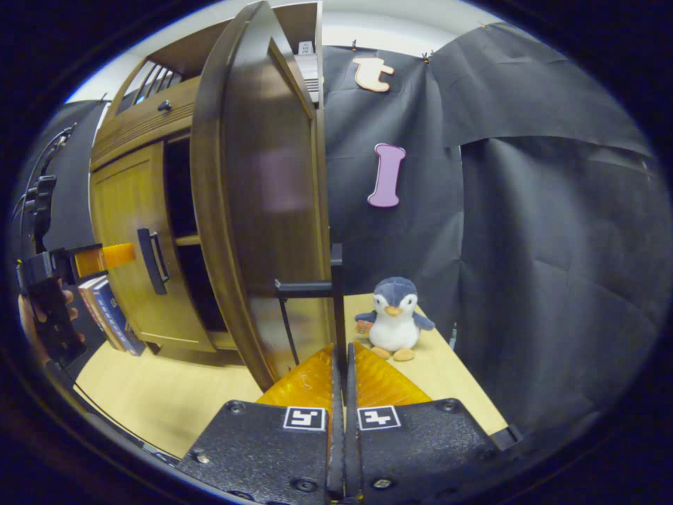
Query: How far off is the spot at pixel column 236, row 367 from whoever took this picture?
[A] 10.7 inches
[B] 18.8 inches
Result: [B] 18.8 inches
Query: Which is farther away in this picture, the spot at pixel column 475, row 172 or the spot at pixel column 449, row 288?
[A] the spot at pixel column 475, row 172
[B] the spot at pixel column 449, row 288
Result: [B] the spot at pixel column 449, row 288
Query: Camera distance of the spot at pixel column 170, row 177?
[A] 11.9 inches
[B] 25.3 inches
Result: [A] 11.9 inches
